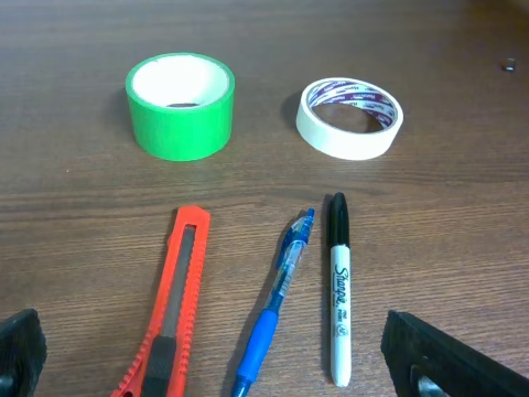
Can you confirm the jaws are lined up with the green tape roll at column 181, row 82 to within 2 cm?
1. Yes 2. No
2
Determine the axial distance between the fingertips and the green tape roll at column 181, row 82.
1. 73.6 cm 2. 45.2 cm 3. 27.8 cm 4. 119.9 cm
3
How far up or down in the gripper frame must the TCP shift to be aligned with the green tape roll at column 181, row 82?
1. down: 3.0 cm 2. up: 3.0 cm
2
